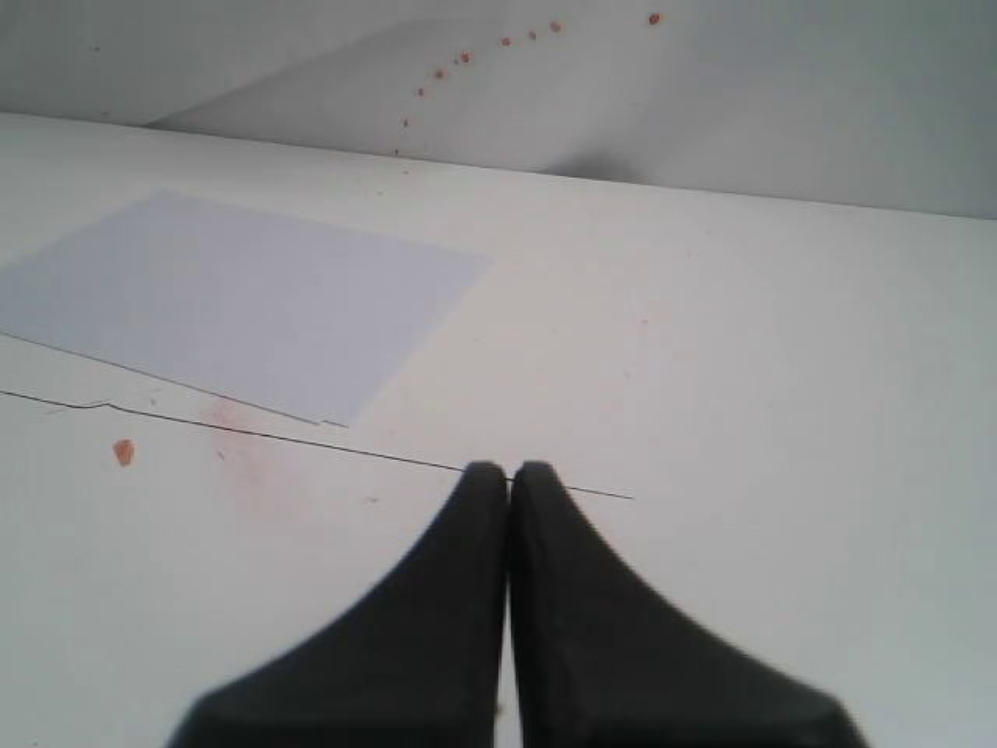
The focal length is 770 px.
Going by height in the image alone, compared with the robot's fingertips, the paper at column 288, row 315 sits higher.
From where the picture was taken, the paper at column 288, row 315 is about 49.4 cm away.
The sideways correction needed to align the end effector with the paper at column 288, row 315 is 13.1 cm left.
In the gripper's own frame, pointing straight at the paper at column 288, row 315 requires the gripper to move down.
